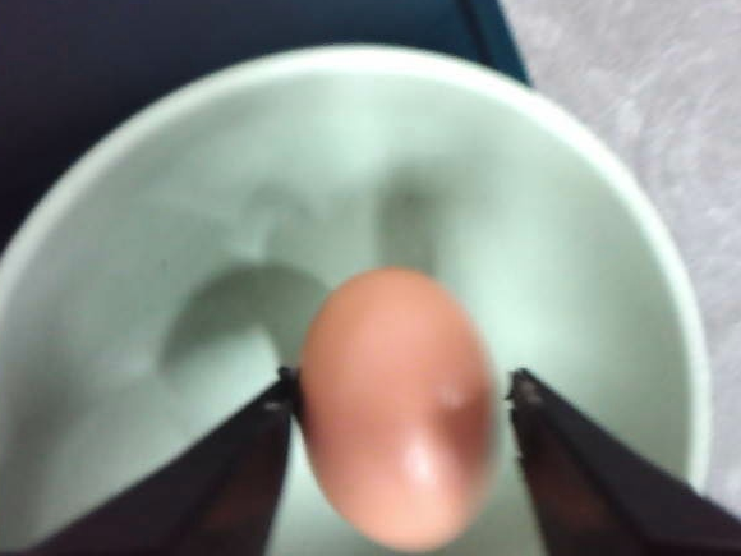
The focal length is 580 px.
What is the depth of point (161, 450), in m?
0.132
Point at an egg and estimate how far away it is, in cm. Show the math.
Location: (396, 376)
Endpoints: (302, 409), (492, 409)
Span in the image = 492 − 302 = 190 px
Physical span ≈ 3.7 cm
Depth = focal length × physical span / span in the image = 580 × 3.7 / 190 = 11.3 cm
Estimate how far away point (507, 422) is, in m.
0.143
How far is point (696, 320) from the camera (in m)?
0.119
